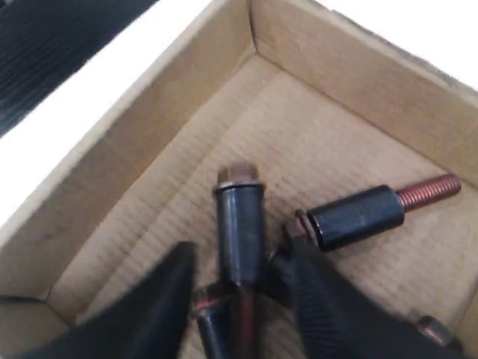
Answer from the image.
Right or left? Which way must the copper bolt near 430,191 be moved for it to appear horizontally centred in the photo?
left
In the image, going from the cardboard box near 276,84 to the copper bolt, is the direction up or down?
down
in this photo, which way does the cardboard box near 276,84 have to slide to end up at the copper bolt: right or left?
right
